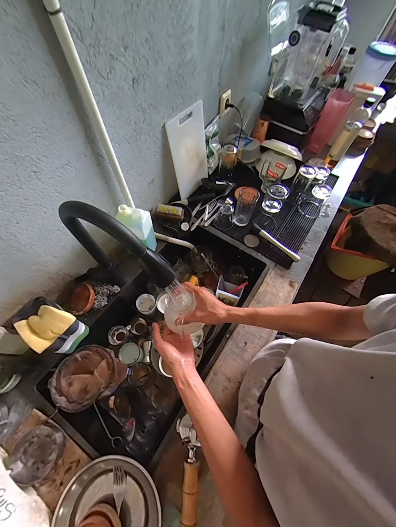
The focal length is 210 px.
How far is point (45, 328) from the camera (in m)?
0.516
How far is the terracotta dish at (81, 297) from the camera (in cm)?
63.7
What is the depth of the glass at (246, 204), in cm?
79.8
